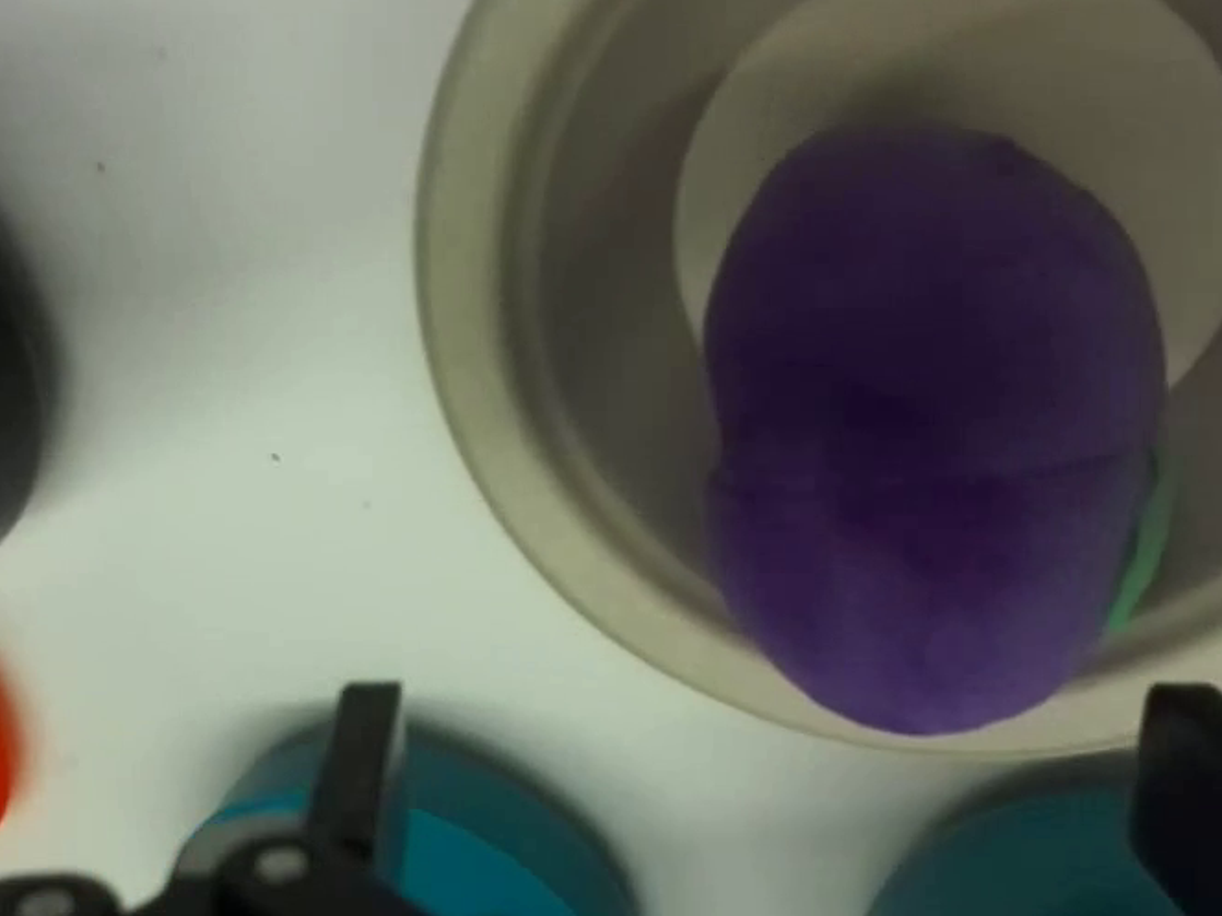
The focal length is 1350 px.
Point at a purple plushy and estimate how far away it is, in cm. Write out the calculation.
Location: (928, 330)
Opposite edges: (930, 127), (943, 732)
Size in pixels = sqrt((943 - 930)**2 + (732 - 127)**2) = 605 px
Real size ~ 8.0 cm
Distance from the camera = focal length * real size / size in pixels = 1350 * 8.0 / 605 = 17.9 cm
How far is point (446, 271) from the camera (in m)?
0.202
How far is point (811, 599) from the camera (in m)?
0.178
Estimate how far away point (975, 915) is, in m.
0.250
